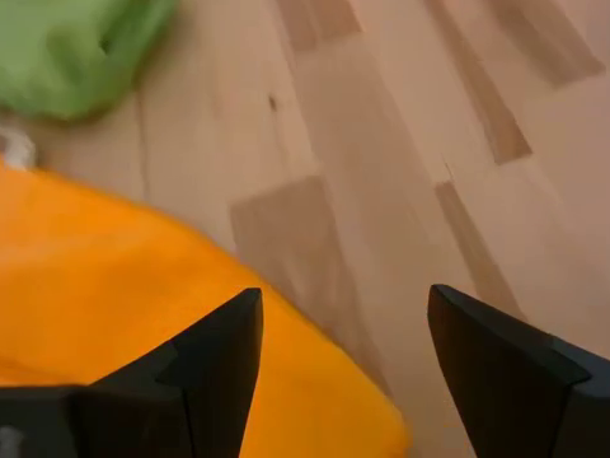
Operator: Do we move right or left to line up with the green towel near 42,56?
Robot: left
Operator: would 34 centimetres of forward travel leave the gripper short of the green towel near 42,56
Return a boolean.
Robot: false
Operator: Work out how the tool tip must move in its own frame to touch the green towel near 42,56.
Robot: left by 16.2 centimetres, up by 7.1 centimetres and forward by 15.9 centimetres
